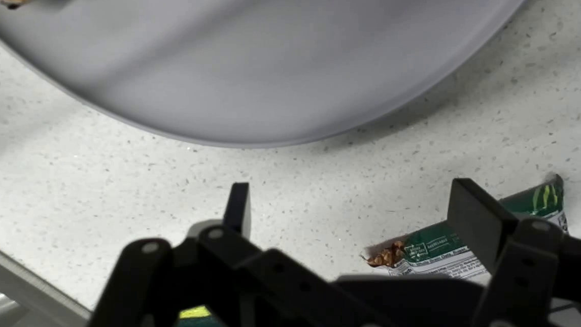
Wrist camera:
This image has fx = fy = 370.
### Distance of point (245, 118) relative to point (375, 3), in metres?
0.084 metres

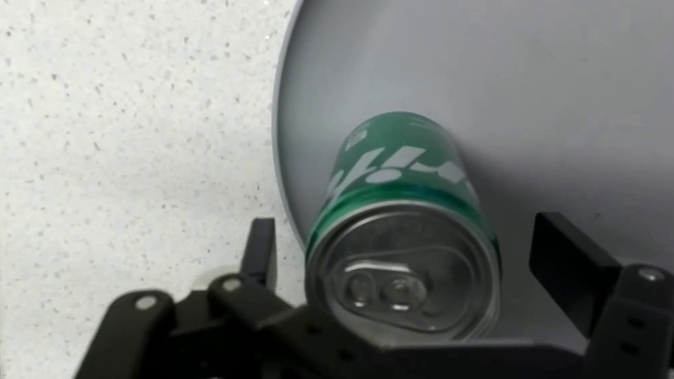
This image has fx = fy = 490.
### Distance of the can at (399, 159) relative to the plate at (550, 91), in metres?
0.103 metres

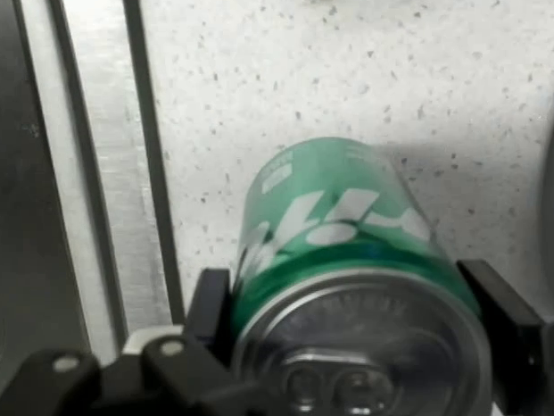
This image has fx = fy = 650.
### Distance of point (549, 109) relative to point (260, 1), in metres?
0.117 metres

